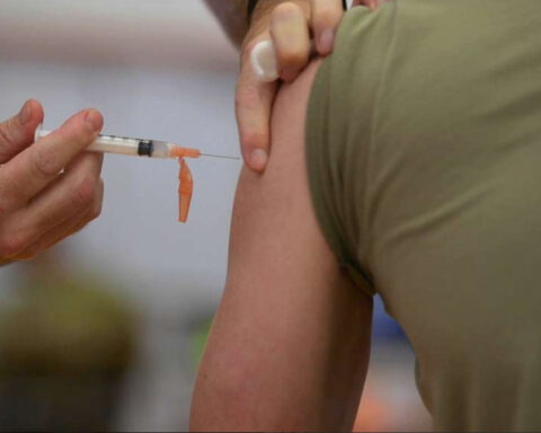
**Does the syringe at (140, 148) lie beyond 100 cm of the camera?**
No

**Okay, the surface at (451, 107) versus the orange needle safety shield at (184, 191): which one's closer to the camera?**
The surface at (451, 107)

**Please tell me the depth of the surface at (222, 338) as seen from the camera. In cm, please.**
63.8 cm

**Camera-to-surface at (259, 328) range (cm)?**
63.0 cm

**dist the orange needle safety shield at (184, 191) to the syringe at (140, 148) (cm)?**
4.5 cm

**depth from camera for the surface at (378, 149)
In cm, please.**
61.9 cm

